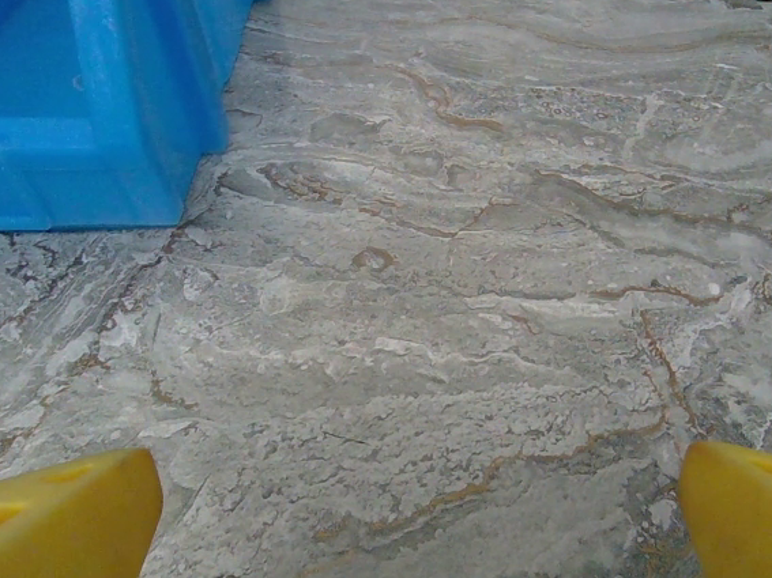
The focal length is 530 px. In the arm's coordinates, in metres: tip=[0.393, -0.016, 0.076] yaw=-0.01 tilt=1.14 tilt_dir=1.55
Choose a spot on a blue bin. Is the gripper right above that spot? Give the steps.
Blue bin: pixel (109, 42)
Where the gripper would land: (417, 550)
Error right in the image ~ -0.081 m
Error up in the image ~ 0.103 m
Image right, in the arm's axes = (cos(yaw), sin(yaw)) = (cos(-0.01), sin(-0.01)) = (1.000, -0.010)
Image up, in the arm's axes = (-sin(yaw), cos(yaw)) = (0.010, 1.000)
Move = error right * image right + error up * image up = -0.081 * (1.000, -0.010) + 0.103 * (0.010, 1.000) = (-0.080, 0.104) m
Target = tip + move = (0.393, -0.016) + (-0.080, 0.104) = (0.313, 0.088) m
Distance to move = sqrt((-0.080)**2 + 0.104**2) = 0.131 m
Lined up (within 0.02 m)? 0.131 >= 0.02, so no
